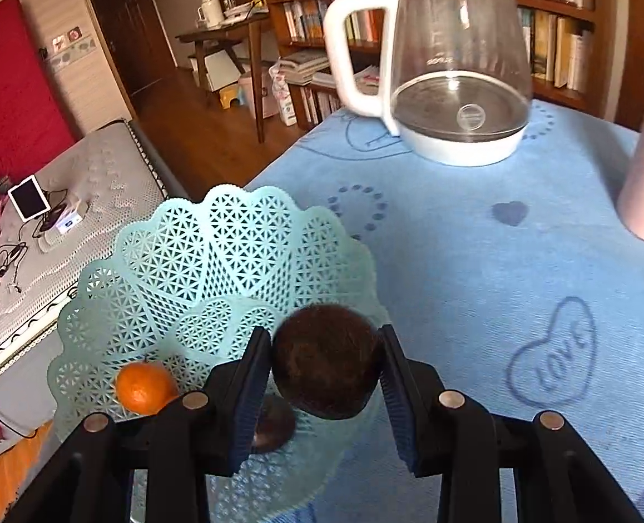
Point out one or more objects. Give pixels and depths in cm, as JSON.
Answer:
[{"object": "blue tablecloth", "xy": [521, 282], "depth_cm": 20.4}]

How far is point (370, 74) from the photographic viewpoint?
141.0 centimetres

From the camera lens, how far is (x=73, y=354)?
180 mm

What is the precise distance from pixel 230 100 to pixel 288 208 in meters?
2.823

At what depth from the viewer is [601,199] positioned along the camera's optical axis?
229mm

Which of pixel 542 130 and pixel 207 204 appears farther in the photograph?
pixel 542 130

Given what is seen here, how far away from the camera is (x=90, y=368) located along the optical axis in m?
0.186

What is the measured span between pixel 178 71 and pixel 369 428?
5.602 m

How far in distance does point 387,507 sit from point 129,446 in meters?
0.137

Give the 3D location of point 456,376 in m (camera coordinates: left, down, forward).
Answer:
(-0.078, 0.067, 0.179)

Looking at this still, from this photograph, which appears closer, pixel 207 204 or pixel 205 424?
pixel 205 424

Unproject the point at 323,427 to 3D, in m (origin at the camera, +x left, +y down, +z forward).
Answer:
(-0.001, 0.084, 0.158)

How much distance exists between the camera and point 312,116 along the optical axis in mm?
1920

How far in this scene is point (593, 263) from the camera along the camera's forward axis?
196 millimetres

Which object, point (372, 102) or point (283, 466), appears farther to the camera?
point (372, 102)

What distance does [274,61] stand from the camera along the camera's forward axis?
1.963 metres

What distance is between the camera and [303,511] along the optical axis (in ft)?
0.482

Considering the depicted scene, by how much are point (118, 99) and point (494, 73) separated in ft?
12.189
